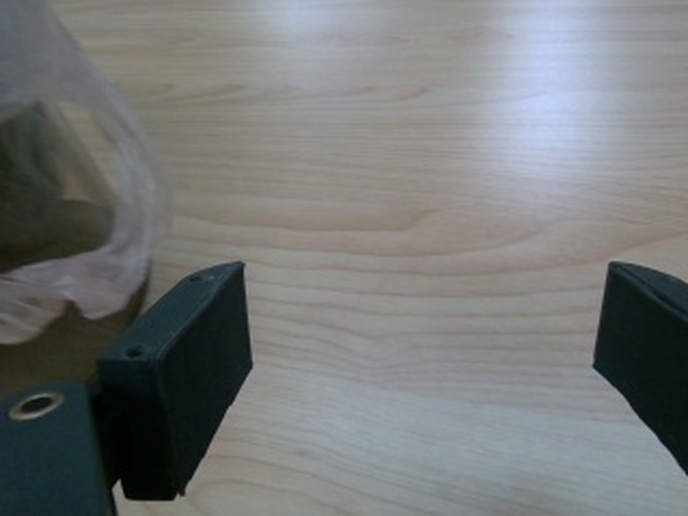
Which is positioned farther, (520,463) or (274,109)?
(274,109)

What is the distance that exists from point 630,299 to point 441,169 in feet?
0.50

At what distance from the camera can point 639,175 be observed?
0.20m

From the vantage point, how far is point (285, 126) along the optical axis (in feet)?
0.88

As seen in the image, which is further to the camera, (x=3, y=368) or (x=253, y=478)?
(x=3, y=368)

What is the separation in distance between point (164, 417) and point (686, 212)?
8.19 inches

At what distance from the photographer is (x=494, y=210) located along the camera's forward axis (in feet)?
0.67

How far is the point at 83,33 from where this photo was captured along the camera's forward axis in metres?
0.39

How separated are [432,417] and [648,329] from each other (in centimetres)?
8.8

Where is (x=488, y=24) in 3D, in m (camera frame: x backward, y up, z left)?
(-0.303, 0.155, -0.096)

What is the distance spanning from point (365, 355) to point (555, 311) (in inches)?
2.83

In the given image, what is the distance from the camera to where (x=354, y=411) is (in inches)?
6.23

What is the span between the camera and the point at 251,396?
0.17 metres

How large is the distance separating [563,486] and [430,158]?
0.506ft

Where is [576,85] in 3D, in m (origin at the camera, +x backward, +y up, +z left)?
(-0.248, 0.096, -0.129)

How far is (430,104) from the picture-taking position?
0.847ft

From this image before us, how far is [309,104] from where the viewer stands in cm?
27.8

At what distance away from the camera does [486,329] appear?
0.550ft

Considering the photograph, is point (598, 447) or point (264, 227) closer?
point (598, 447)

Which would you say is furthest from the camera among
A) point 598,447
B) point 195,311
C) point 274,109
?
point 274,109

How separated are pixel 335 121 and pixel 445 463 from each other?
0.19 metres

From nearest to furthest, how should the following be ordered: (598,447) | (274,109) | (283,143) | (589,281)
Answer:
(598,447) → (589,281) → (283,143) → (274,109)

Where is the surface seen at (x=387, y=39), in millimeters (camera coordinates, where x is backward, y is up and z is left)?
(-311, 146, -29)
